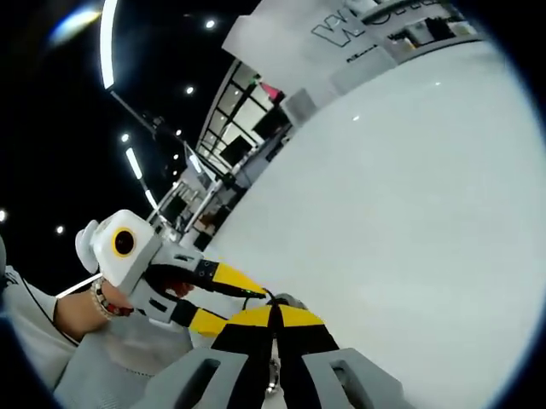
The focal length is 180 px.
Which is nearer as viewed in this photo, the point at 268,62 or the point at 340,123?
the point at 340,123

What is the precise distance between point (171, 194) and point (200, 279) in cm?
497.6

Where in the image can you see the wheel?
[292,300]

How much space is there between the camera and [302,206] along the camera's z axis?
27.7 centimetres

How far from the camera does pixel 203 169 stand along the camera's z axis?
71.2cm

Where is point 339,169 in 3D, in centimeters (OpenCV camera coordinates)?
(10.2, -7.5, 27.0)

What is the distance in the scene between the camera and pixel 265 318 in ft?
0.280

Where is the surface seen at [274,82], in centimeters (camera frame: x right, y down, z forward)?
(-1.5, -167.7, 180.0)

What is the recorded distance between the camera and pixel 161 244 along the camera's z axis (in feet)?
0.525

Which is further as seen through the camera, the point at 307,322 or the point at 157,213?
the point at 157,213

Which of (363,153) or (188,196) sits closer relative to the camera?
(363,153)

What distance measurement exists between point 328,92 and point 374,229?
193.2cm

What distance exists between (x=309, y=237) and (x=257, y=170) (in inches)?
83.01

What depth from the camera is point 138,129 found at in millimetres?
2188

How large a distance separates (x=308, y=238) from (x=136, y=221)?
0.187 metres

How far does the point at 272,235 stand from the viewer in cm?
28.5

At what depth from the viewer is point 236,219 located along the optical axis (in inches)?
21.49

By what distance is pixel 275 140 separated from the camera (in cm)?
214.8
